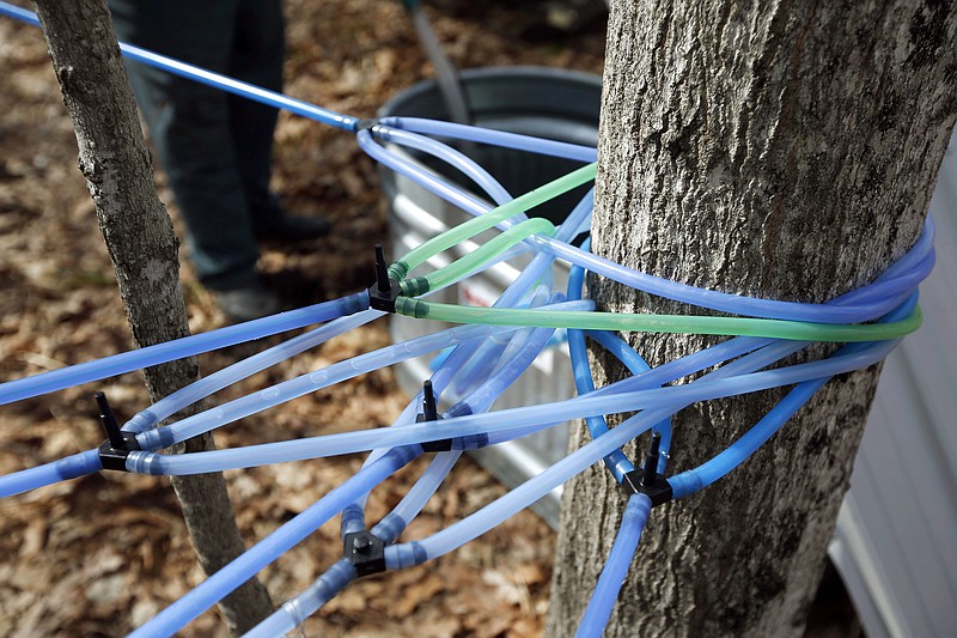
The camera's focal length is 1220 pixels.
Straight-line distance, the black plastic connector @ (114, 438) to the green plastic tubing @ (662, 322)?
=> around 30.3 cm
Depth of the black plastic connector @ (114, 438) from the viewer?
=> around 65.6 cm
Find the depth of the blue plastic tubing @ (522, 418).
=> around 66.7 cm
